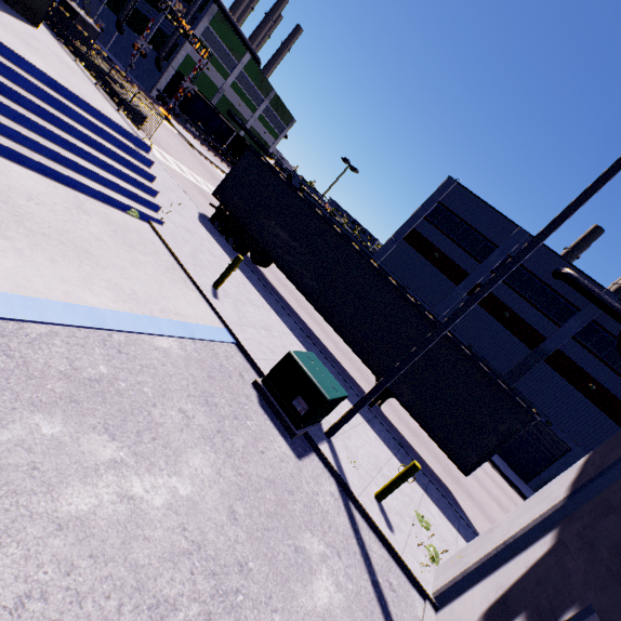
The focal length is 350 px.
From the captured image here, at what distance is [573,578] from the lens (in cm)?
421

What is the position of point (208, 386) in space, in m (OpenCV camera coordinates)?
(-1.87, 1.41, 6.33)

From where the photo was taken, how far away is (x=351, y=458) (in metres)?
7.96

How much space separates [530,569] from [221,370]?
611 centimetres

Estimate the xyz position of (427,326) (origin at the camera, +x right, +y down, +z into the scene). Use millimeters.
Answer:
(3937, 548, 11526)

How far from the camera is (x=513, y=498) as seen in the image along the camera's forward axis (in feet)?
65.9

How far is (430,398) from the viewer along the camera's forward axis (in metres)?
11.2

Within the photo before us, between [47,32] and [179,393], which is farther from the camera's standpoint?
[47,32]

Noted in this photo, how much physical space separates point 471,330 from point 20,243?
31.1m

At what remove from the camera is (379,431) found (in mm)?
10894

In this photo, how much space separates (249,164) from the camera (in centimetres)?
1575

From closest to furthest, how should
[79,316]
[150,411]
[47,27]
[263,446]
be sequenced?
[150,411], [79,316], [263,446], [47,27]

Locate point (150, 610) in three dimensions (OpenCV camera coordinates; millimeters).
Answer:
(-1432, 2705, 3040)

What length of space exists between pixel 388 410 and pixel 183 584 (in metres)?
12.4

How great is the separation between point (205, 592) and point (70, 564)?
4.42 feet

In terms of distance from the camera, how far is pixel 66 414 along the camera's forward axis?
3929 mm

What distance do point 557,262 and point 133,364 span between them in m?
32.9

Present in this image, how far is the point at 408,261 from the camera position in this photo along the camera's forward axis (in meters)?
33.4

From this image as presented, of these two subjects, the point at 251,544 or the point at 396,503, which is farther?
the point at 396,503

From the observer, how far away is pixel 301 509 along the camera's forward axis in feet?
18.2

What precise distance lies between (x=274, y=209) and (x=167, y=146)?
16987 millimetres

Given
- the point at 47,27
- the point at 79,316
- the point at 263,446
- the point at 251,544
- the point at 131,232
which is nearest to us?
the point at 251,544

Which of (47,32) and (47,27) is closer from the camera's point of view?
(47,32)
